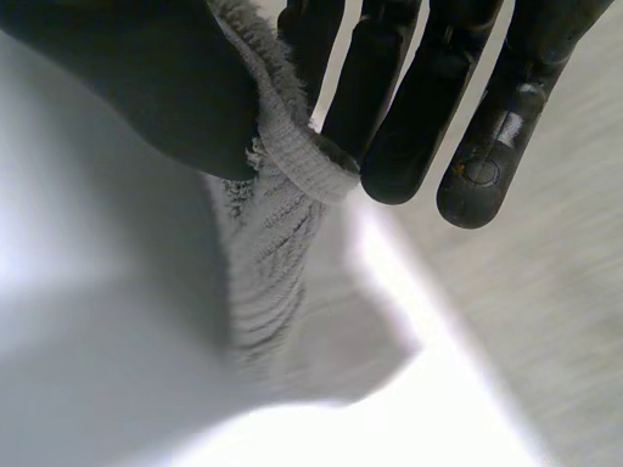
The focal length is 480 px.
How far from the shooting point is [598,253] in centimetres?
54.5

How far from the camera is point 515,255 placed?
1.920 ft

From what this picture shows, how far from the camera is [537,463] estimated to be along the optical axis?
0.583 m

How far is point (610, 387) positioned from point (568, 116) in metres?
0.319

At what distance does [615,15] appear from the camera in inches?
20.70

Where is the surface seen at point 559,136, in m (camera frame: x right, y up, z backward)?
(0.295, 0.115, -0.558)

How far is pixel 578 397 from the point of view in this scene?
1.840 ft

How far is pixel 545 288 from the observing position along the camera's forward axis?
57.1 cm

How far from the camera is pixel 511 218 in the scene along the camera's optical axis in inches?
23.02

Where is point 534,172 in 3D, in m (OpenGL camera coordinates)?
(0.271, 0.075, -0.571)

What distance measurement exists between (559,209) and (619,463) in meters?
0.298

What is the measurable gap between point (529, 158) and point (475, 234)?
0.113 m

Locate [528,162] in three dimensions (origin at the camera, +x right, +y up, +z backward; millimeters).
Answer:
(265, 87, -574)

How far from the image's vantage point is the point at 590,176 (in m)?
0.546

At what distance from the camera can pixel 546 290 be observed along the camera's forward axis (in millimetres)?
571
